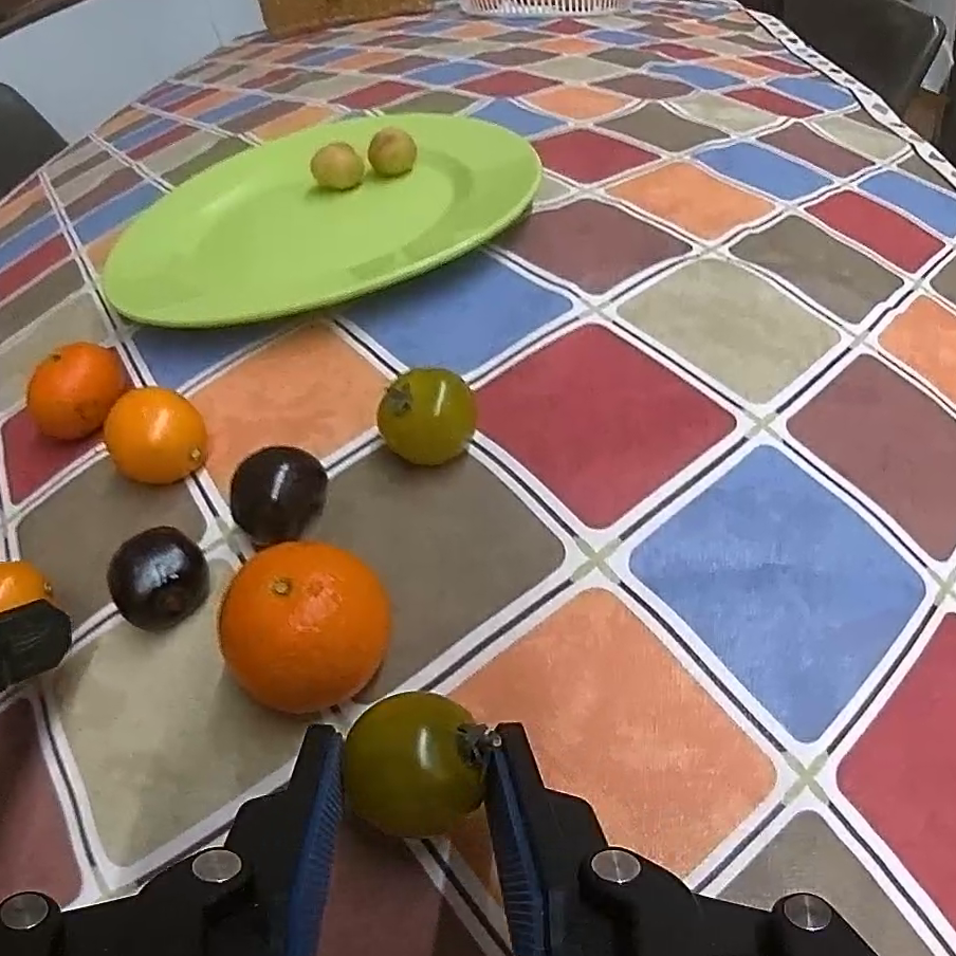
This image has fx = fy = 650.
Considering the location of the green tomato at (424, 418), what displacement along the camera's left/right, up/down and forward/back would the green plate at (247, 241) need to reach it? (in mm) Right by 85 mm; down by 122 mm; back by 116 mm.
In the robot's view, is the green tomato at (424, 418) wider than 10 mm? Yes.
